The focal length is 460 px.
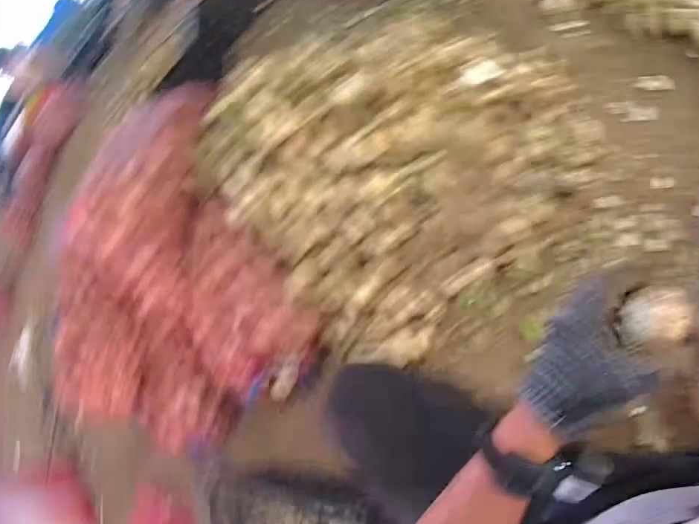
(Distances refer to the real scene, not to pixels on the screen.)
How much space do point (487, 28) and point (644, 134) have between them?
1.404ft

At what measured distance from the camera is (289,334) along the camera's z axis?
2.889ft

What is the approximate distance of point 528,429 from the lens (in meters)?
0.29

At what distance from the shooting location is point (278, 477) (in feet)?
2.98

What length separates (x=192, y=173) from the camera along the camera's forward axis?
34.70 inches

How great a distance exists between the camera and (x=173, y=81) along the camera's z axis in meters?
1.21

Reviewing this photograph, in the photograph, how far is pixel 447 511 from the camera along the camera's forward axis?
0.31m

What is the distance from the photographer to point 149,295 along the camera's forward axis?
0.96 meters

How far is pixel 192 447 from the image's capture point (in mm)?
1044

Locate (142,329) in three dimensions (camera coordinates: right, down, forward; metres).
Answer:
(-0.494, 0.130, 0.988)

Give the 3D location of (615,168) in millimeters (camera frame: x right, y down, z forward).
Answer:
(472, -194, 728)

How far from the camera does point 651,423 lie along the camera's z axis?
60.6 centimetres

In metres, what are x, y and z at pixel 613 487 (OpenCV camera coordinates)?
(0.261, 0.225, 0.362)
